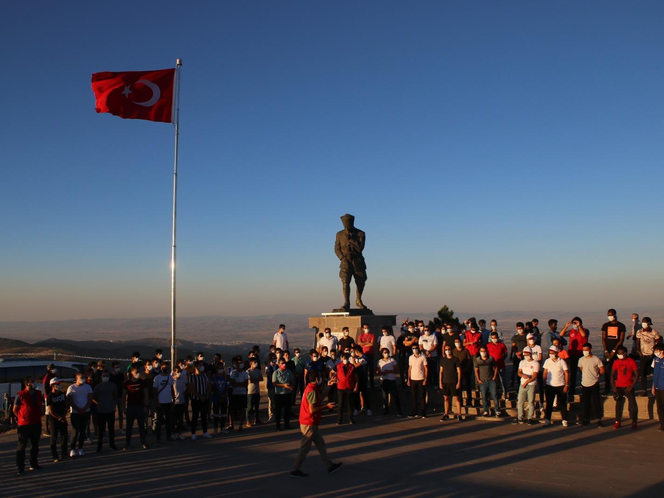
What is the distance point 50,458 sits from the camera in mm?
10551

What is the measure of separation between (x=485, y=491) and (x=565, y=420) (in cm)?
479

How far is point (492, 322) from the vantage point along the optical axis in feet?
43.1

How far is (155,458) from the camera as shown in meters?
9.93

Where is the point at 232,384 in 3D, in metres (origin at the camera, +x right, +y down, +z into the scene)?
(-2.18, 2.95, 12.09)

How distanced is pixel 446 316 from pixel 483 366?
53.3 ft

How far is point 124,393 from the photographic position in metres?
13.1

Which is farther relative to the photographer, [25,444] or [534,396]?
[534,396]

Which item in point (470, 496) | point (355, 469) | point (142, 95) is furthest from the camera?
point (142, 95)

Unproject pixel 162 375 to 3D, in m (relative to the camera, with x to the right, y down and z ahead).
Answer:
(-3.44, 2.57, 11.25)

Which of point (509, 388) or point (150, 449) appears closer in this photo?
point (150, 449)

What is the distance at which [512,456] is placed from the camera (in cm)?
892

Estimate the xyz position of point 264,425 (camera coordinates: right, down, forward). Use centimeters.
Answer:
(-156, 409, 1282)

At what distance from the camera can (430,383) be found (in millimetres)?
14773

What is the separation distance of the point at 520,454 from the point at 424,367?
11.8 ft

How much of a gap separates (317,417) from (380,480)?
4.09 feet

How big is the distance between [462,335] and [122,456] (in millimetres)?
8741

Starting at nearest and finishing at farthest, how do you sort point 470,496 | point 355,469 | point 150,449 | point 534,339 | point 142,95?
point 470,496, point 355,469, point 150,449, point 534,339, point 142,95

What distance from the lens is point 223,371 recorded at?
1224cm

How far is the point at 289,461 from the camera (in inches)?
366

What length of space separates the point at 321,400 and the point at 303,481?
1.19 meters

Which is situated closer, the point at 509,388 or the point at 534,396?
the point at 534,396

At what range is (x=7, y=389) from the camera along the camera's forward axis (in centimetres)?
2212
